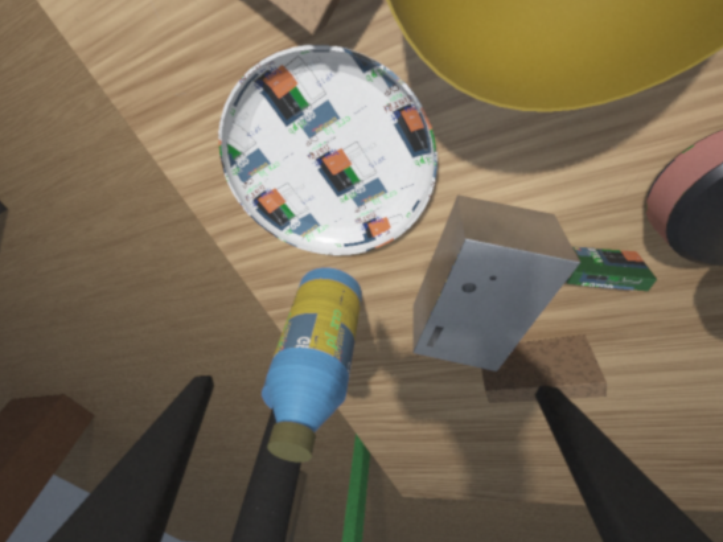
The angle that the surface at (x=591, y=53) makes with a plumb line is 20 degrees.
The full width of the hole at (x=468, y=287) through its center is 1.0 centimetres.
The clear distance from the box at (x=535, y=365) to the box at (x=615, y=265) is 8.6 centimetres.
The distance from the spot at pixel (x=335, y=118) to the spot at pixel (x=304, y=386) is 18.4 centimetres.
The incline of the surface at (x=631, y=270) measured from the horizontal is 89 degrees.
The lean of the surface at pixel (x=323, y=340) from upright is 0 degrees.
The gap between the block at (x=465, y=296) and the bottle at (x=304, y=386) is 4.9 centimetres.
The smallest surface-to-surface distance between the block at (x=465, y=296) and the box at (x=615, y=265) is 1.7 centimetres.
